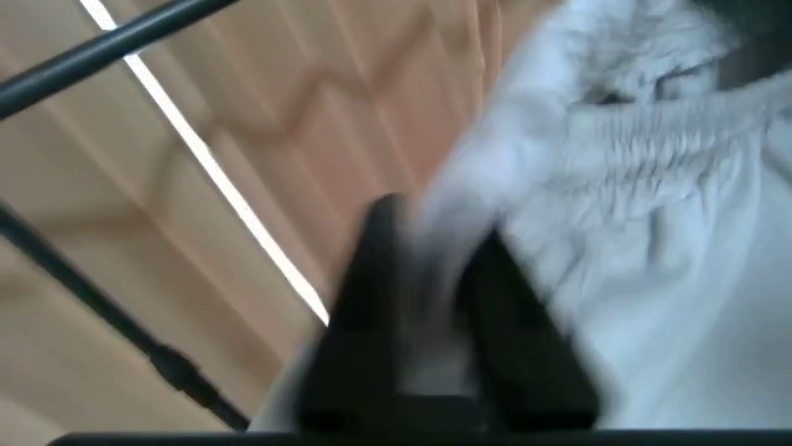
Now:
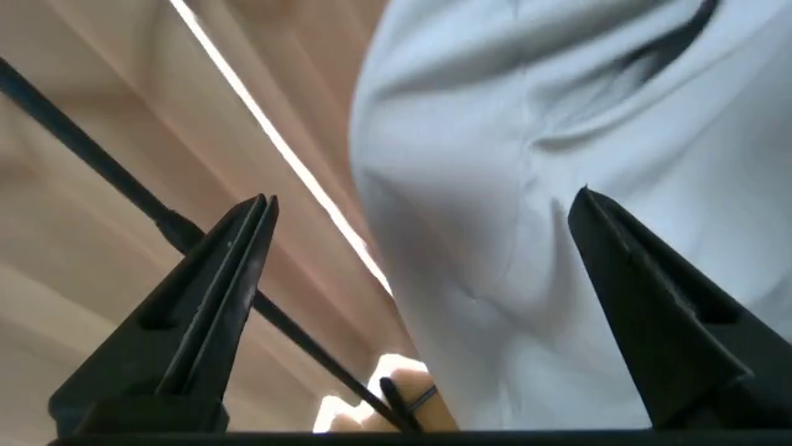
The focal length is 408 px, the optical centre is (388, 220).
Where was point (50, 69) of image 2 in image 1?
[64, 197]
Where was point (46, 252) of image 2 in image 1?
[32, 368]
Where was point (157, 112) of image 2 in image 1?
[161, 227]
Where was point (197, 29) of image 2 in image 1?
[205, 158]
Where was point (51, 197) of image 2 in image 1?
[46, 311]
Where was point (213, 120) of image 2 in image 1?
[214, 236]
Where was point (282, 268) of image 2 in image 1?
[274, 372]
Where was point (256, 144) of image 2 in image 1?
[254, 257]
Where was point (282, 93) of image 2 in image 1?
[282, 211]
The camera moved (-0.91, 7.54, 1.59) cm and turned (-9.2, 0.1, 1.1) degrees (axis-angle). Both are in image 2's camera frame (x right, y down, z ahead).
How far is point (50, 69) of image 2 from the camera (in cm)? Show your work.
Same point in image 1: (64, 197)
Lens distortion: small
Corrected for the turn = (64, 197) rotated by (9.2, -0.1, -1.1) degrees = (55, 136)
Shift in y = 136 - 69 = 67 px
Pixels from centre = 136 - 220 = -84 px
Depth = (focal length * move down - pixels from centre * move ahead) / shift = (408 * 7.54 - (-84) * 1.59) / 67 = (3076.32 - (-133.56)) / 67 = 3209.88 / 67 = 47.9 cm
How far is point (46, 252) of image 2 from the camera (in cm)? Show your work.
Same point in image 1: (32, 368)
Lens distortion: small
Corrected for the turn = (32, 368) rotated by (9.2, -0.1, -1.1) degrees = (49, 304)
Shift in y = 304 - 252 = 52 px
Pixels from centre = 304 - 220 = 84 px
Depth = (focal length * move down - pixels from centre * move ahead) / shift = (408 * 7.54 - 84 * 1.59) / 52 = (3076.32 - 133.56) / 52 = 2942.76 / 52 = 56.6 cm
